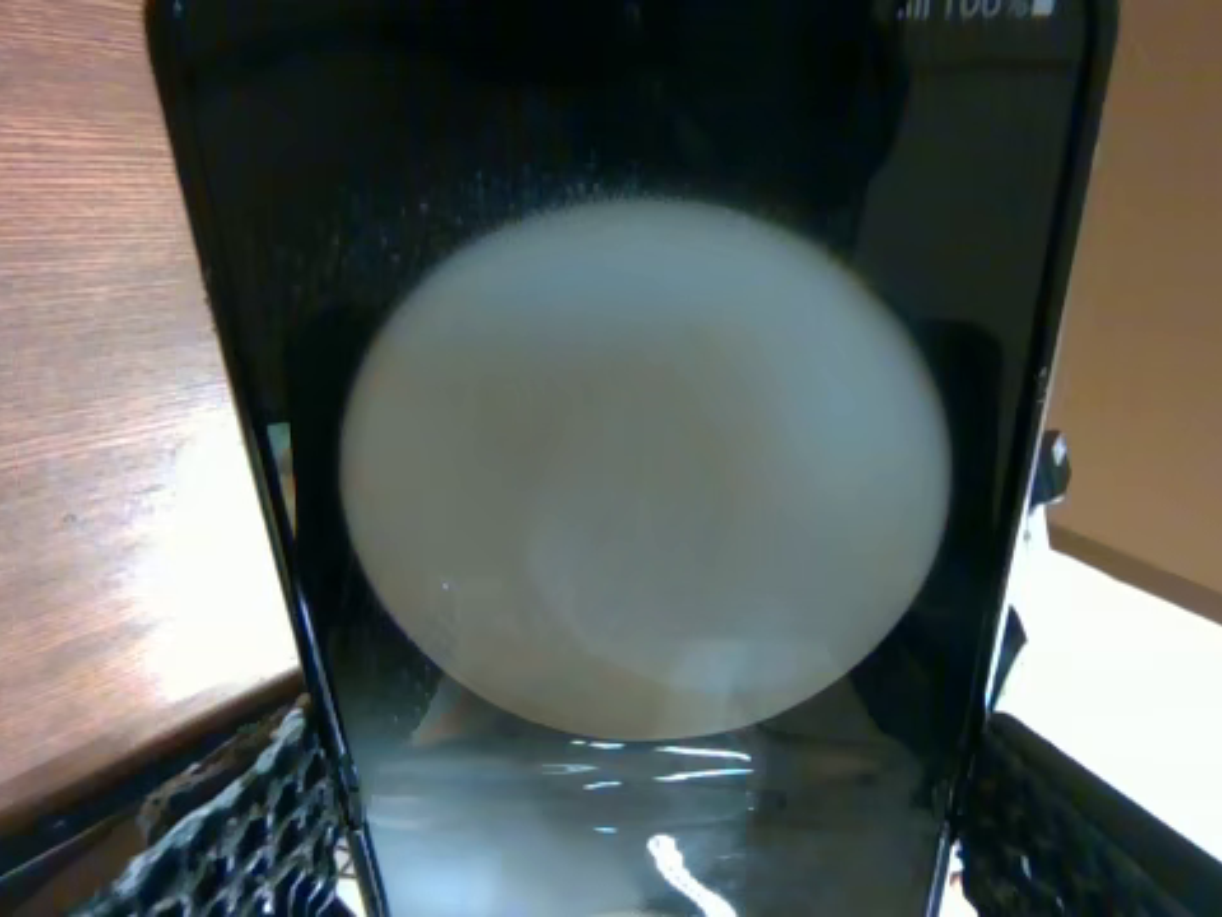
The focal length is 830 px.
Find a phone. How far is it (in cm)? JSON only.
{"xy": [390, 126], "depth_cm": 6.7}
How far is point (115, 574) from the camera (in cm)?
32.1
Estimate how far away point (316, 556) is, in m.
0.081
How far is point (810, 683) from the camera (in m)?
0.089
